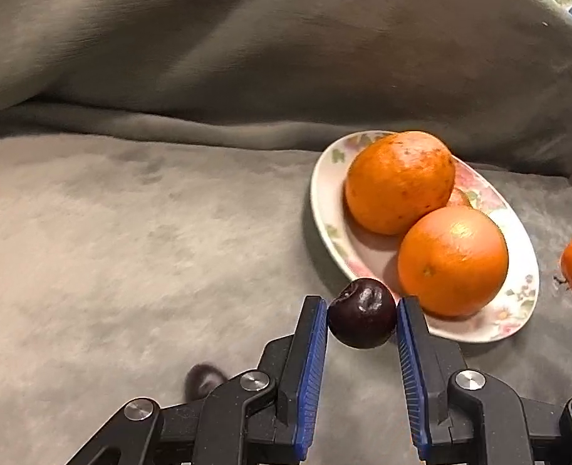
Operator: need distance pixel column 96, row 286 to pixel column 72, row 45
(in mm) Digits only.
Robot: 133
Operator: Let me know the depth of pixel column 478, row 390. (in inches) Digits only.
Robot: 2.8
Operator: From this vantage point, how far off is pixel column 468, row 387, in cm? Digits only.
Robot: 7.2
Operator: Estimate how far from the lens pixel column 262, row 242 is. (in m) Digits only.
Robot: 0.230
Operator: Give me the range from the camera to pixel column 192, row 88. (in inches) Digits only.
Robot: 9.6
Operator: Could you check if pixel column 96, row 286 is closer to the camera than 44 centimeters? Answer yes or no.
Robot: Yes
